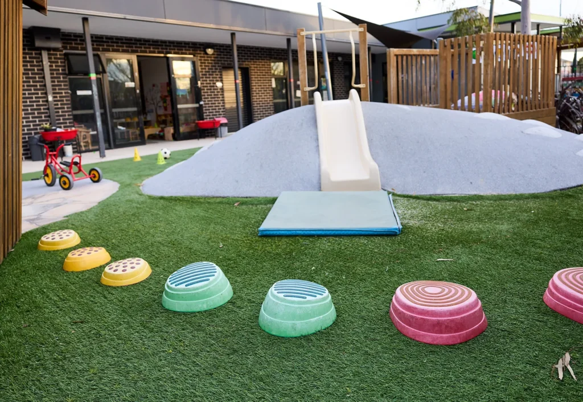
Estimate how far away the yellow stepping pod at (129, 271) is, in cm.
269.1
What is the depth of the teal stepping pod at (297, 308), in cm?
202.5
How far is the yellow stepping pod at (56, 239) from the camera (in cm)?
340.4
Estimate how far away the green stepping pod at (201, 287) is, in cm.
231.1
